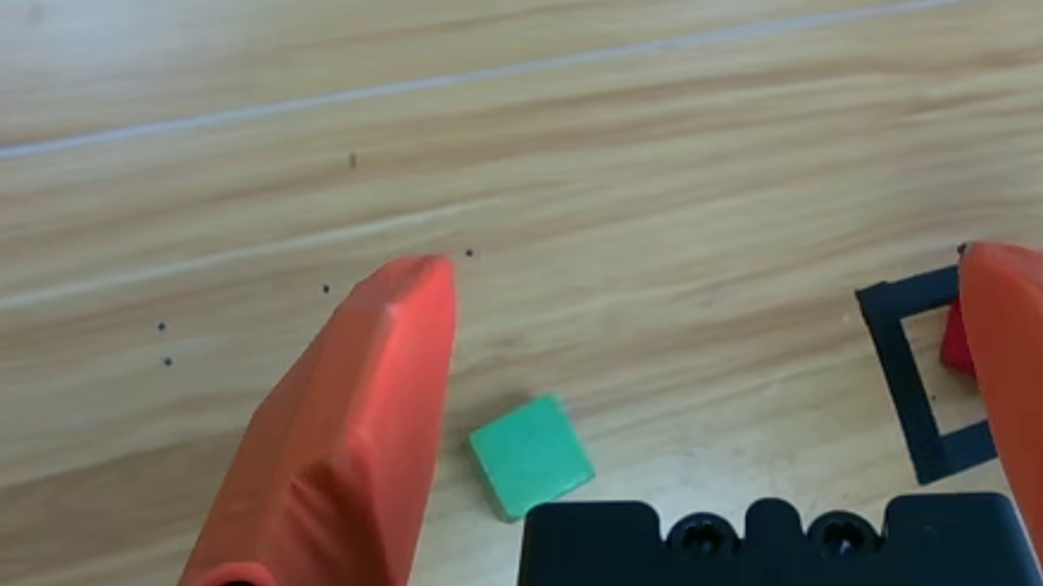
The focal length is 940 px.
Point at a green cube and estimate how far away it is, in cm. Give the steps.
Position in the image: (529, 456)
Opposite edges: (485, 480), (576, 434)
Span in the image = √((576 - 485)² + (480 - 434)²) = 102 px
Physical span ≈ 4.3 cm
Distance = focal length × physical span / span in the image = 940 × 4.3 / 102 = 39.6 cm
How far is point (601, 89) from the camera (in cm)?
48.8
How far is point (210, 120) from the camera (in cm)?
43.5
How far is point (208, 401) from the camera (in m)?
0.402
